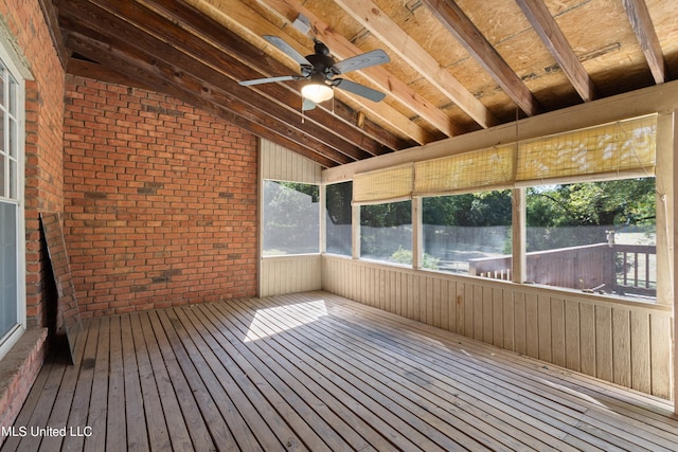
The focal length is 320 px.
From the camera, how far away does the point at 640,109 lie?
2713mm

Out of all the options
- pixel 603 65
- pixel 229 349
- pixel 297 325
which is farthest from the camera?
pixel 297 325

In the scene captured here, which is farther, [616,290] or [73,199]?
[73,199]

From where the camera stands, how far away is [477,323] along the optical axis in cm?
385

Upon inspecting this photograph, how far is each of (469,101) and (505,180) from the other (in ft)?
3.18

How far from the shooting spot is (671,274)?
2.59 meters

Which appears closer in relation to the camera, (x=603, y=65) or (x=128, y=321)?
(x=603, y=65)

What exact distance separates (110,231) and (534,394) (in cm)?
553

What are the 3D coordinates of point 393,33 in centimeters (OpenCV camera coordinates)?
(47, -165, 272)

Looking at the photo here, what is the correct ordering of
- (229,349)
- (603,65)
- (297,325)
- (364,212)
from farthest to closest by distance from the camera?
(364,212), (297,325), (229,349), (603,65)

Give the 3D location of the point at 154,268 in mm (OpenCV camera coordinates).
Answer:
(-2901, 665, 4984)

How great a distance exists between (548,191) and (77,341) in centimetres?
545

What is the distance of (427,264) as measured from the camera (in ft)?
15.0

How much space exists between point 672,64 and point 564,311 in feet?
7.47

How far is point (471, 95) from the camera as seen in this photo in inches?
138

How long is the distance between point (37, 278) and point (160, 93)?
332cm

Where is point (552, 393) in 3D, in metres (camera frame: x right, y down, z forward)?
(1.79, 1.40, 2.66)

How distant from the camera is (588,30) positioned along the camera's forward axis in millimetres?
2465

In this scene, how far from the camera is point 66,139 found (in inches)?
170

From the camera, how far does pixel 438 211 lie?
4426 millimetres

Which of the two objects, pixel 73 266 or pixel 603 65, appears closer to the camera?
pixel 603 65

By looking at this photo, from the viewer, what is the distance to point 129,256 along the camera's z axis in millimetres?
4793

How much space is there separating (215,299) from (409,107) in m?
4.39
